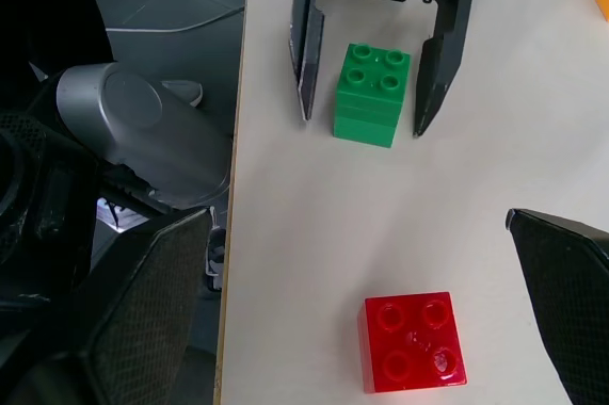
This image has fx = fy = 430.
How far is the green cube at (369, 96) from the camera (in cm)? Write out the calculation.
Actual size ≈ 4.5 cm
Edges: (361, 140), (379, 50)
Size in the image = √((379 − 361)² + (140 − 50)²) = 92 px
Distance = focal length × actual size / size in the image = 430 × 4.5 / 92 = 21.0 cm
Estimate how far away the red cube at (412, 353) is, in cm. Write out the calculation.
Actual size ≈ 3.0 cm
Edges: (407, 295), (415, 388)
Size in the image = √((415 − 407)² + (388 − 295)²) = 93 px
Distance = focal length × actual size / size in the image = 430 × 3.0 / 93 = 13.9 cm
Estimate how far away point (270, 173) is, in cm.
21.2
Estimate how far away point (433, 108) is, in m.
0.215
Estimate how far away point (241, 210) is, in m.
0.201
